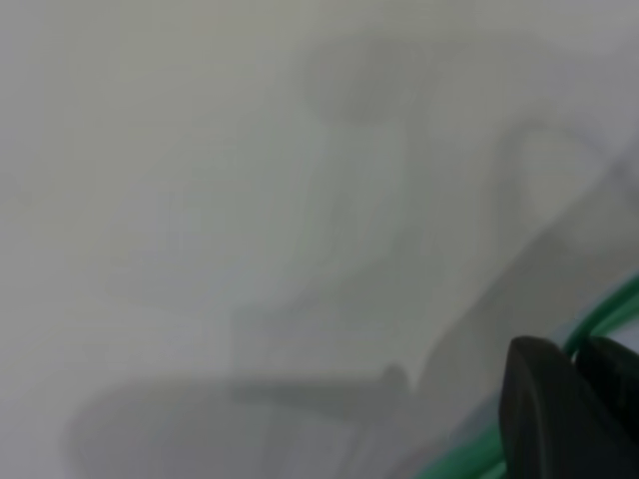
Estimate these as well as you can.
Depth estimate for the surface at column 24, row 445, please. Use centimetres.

Estimated at 16.0 centimetres.

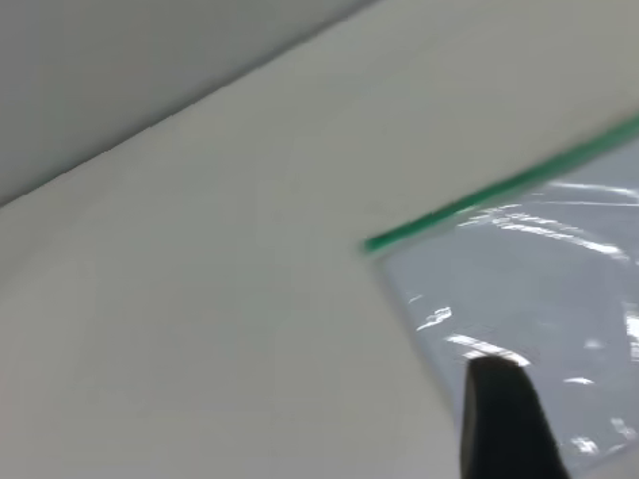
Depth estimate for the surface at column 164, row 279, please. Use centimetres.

Estimated at 69.7 centimetres.

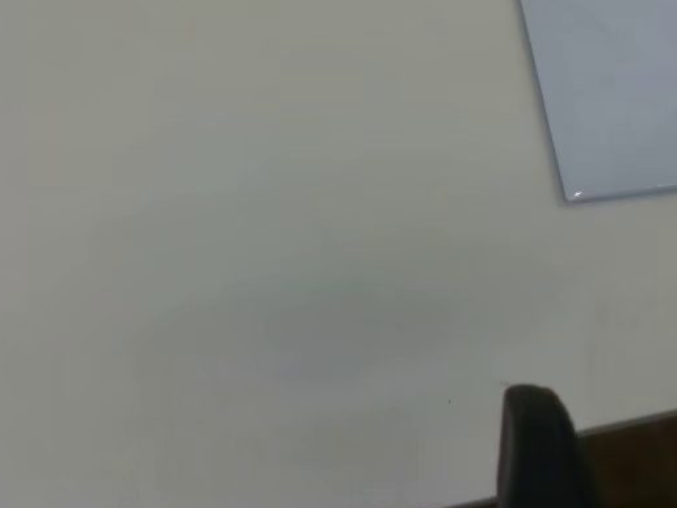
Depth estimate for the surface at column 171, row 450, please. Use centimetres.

Estimated at 47.8 centimetres.

